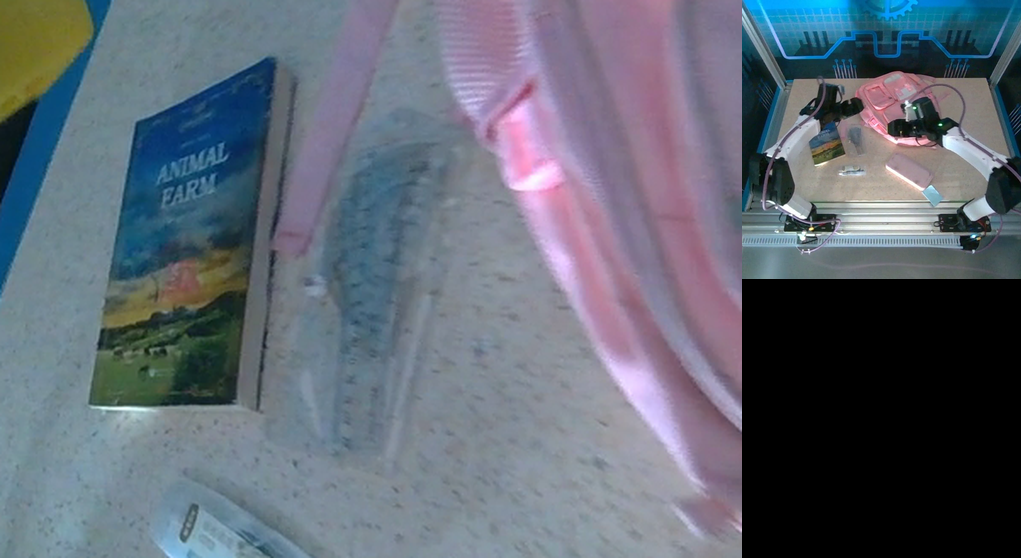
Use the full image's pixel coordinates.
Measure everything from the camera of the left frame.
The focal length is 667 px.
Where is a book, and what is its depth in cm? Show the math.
Pixel: (189, 241)
Endpoints: (172, 406), (210, 88)
Apparent span = √((210 − 172)² + (406 − 88)²) = 320 px
Real span ≈ 20.7 cm
Depth = focal length × real span ÷ apparent span = 667 × 20.7 ÷ 320 = 43.1 cm
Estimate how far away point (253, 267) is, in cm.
37.2
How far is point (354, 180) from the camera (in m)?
0.36
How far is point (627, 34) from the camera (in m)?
0.21
